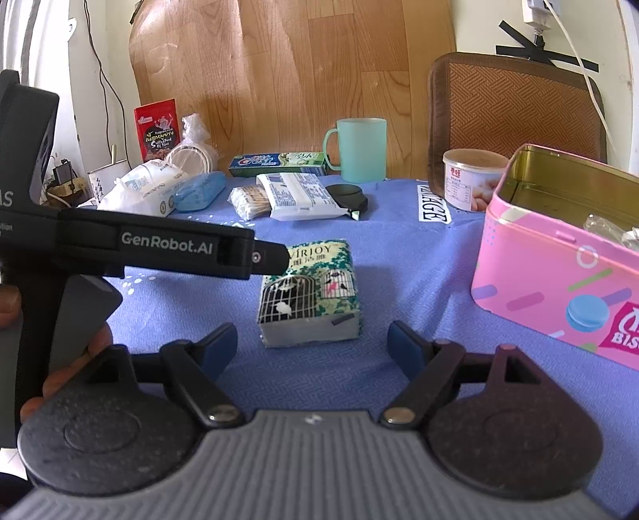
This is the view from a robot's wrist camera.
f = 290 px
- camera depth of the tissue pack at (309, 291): 16.2 centimetres.
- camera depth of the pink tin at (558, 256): 11.5 centimetres.
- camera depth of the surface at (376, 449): 4.6 centimetres.
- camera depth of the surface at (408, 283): 19.4 centimetres.
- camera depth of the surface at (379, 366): 13.8 centimetres.
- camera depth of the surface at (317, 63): 48.1 centimetres.
